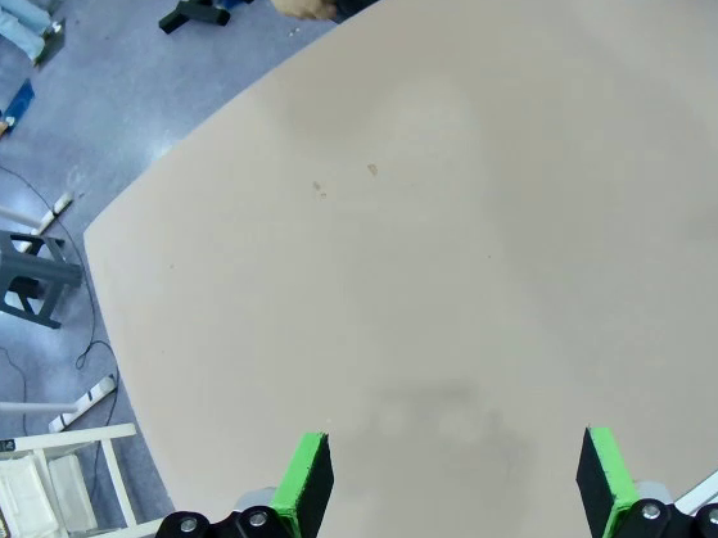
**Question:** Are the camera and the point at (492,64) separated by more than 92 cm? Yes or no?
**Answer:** No.

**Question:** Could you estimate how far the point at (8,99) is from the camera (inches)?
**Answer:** 94.7 in, roughly.

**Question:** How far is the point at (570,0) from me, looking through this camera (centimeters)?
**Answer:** 39.3 cm.

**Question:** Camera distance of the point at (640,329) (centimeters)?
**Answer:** The point at (640,329) sits about 32.3 cm away.

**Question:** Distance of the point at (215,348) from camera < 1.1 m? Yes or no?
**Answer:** Yes.

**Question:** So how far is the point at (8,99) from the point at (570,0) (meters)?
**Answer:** ~3.453 m

